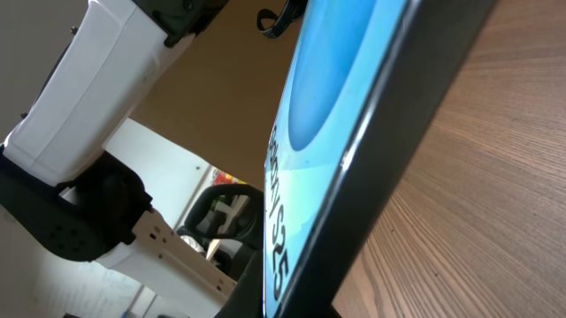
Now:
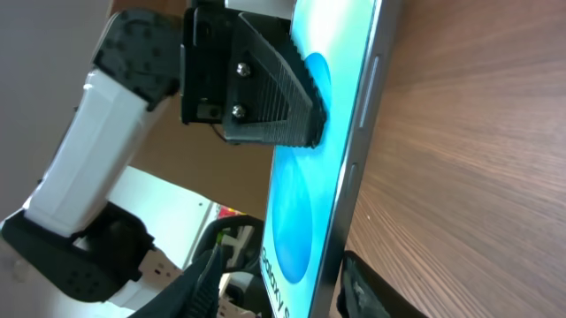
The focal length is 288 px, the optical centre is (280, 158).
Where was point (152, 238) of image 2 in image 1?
[150, 198]
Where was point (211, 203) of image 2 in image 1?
[209, 168]
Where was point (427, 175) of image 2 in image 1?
[457, 165]
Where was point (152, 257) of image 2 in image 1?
[148, 219]
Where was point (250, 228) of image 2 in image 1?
[246, 197]
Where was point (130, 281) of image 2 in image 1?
[121, 243]
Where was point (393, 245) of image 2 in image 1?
[408, 235]
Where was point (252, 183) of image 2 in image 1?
[256, 152]
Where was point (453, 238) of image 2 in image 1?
[483, 238]
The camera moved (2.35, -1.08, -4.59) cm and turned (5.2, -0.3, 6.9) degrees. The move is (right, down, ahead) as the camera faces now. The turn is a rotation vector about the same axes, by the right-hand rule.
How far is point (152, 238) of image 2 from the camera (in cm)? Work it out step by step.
In image 1: (150, 198)
Lens distortion: small
Without the rotation = (150, 198) rotated by (-5.2, 0.3, -6.9) degrees = (157, 241)
Shift in x = 157 - 152 = 5 px, too small to triangulate
Depth ≈ 38.2 cm
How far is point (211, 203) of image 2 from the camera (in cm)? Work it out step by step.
In image 1: (209, 168)
Lens distortion: small
Without the rotation = (209, 168) rotated by (-5.2, 0.3, -6.9) degrees = (213, 203)
Shift in x = 213 - 211 = 2 px, too small to triangulate
Depth ≈ 261.2 cm
